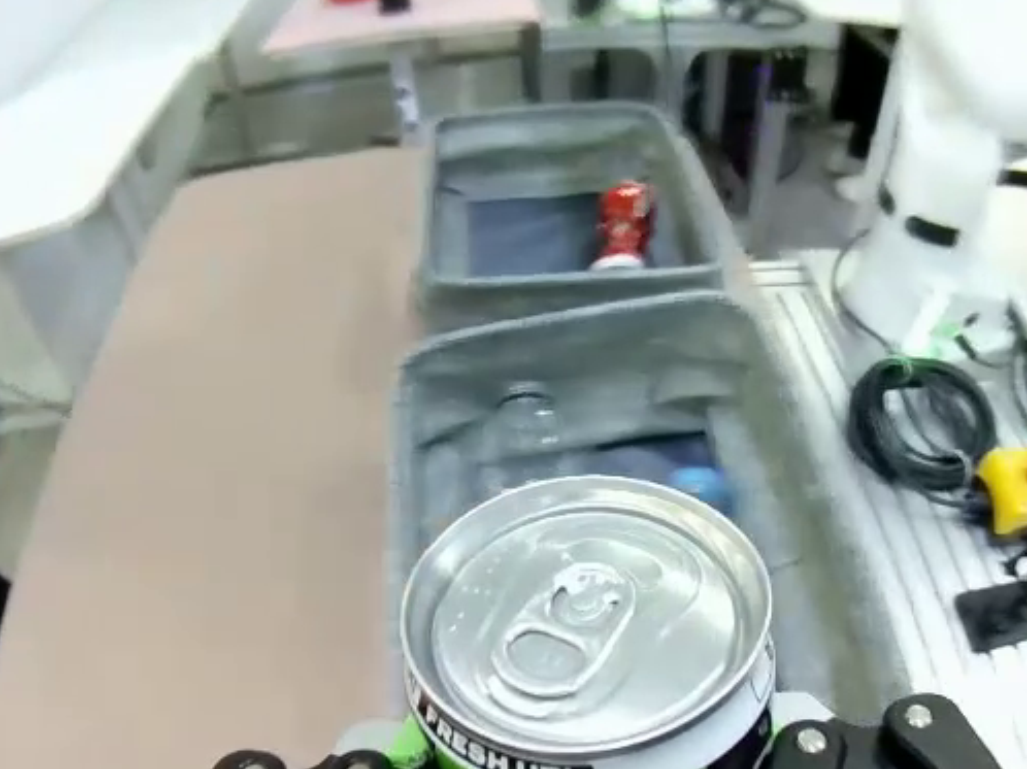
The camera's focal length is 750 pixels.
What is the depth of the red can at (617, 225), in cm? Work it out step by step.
Real span ≈ 4.3 cm
Edges: (599, 223), (650, 230)
Span in the image = √((650 - 599)² + (230 - 223)²) = 51 px
Depth = focal length × real span / span in the image = 750 × 4.3 / 51 = 63.2 cm
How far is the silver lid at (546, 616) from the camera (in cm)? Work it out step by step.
Real span ≈ 5.6 cm
Edges: (403, 616), (768, 616)
Span in the image = 768 - 403 = 365 px
Depth = focal length × real span / span in the image = 750 × 5.6 / 365 = 11.5 cm
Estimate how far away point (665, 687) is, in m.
0.102
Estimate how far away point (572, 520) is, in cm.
12.5
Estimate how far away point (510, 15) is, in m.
1.395
